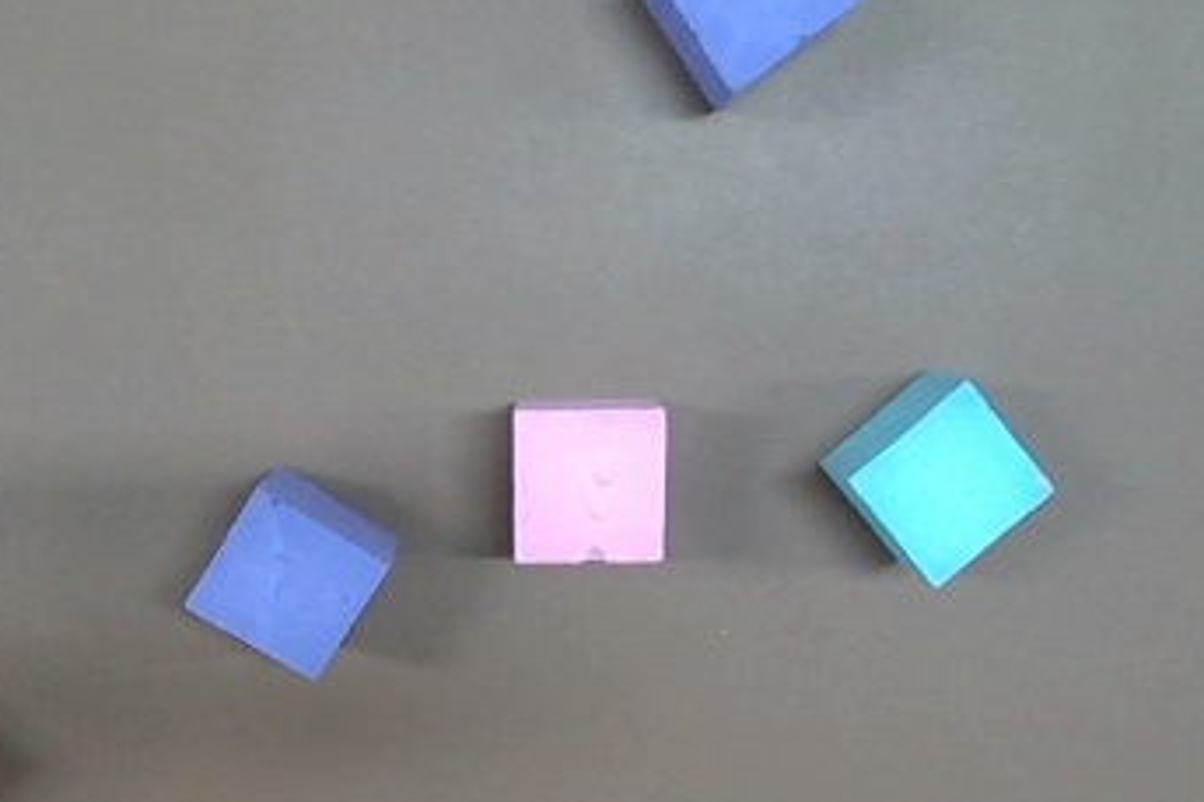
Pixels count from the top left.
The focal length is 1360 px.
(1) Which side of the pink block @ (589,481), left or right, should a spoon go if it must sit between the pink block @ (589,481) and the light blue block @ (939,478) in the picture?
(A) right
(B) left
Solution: (A)
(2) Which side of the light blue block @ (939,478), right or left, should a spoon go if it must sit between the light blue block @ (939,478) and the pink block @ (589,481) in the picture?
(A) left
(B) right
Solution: (A)
